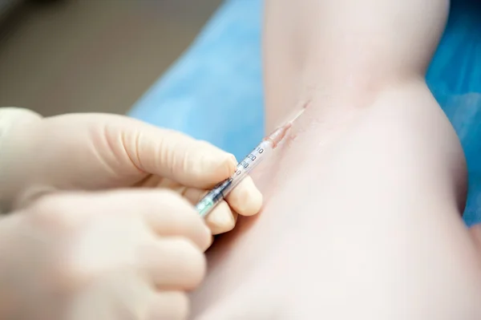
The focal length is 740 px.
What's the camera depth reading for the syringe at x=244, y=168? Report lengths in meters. approximately 0.344 m
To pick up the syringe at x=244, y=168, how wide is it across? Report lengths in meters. approximately 0.007 m
